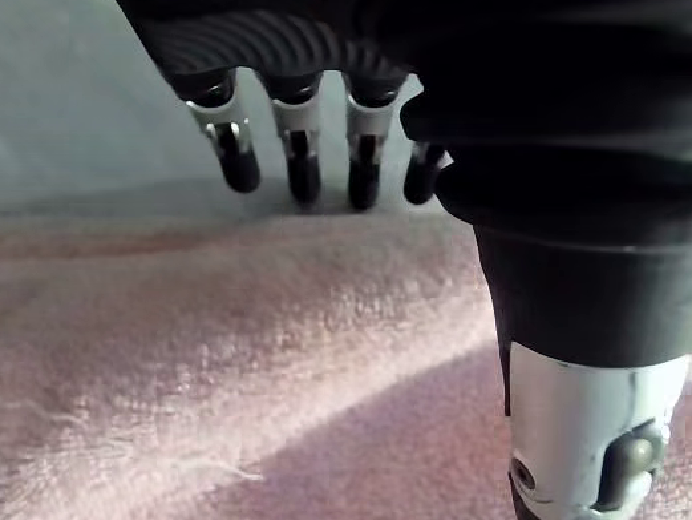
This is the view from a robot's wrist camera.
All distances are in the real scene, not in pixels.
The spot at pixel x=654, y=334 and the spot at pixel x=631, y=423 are 19 mm apart.
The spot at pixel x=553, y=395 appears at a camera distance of 75 mm.
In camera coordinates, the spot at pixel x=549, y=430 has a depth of 78 mm.
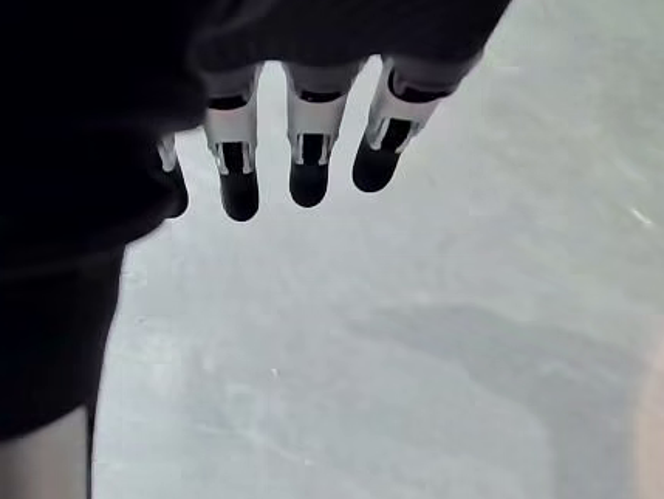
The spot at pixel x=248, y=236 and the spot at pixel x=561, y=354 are 280 mm apart.
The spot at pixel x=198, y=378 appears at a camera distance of 363 mm.
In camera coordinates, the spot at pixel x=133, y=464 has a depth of 329 mm.
